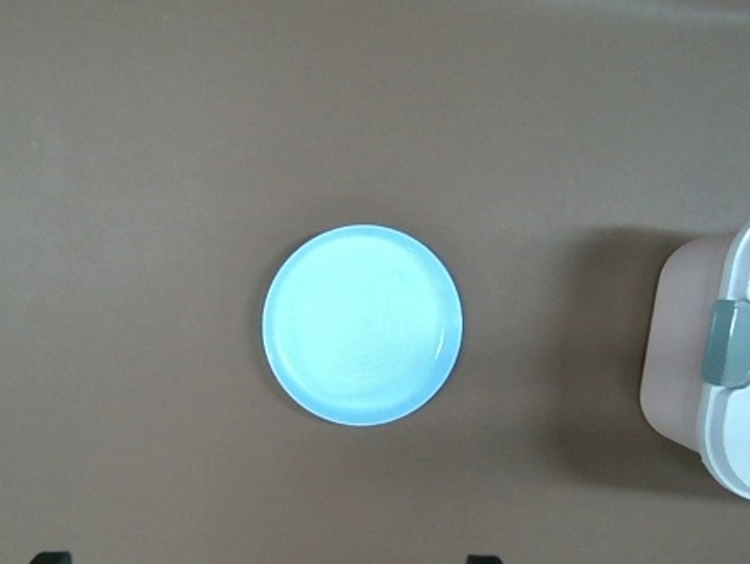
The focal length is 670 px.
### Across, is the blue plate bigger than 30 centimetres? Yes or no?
no

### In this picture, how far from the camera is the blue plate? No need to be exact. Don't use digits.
sixty-three centimetres

